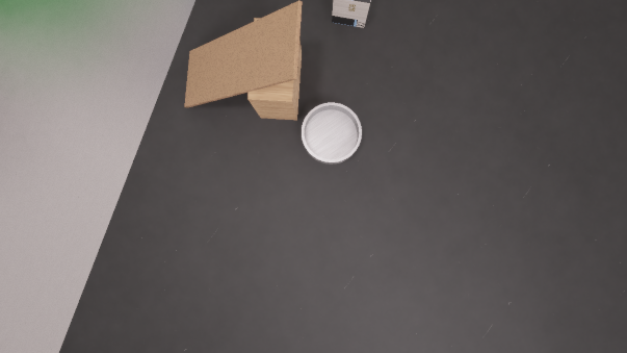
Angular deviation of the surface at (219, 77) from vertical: 45 deg
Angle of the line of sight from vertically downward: 4 deg
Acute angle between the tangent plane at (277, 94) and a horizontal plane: 0 deg
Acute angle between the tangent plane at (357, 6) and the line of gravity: 0 deg
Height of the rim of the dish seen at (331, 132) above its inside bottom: 22 mm
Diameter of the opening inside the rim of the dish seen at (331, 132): 62 mm
